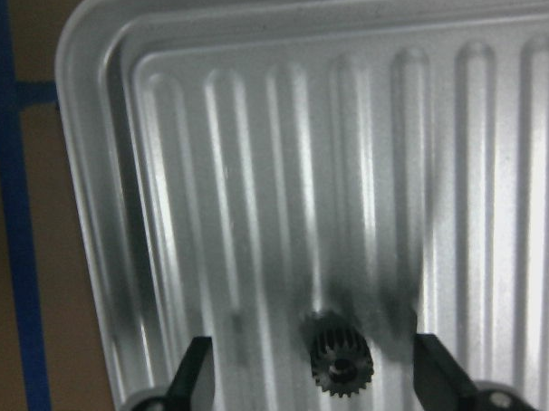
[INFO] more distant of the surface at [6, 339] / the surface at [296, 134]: surface at [6, 339]
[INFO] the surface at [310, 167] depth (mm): 143
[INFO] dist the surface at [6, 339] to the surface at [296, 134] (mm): 136
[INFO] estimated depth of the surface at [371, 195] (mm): 144
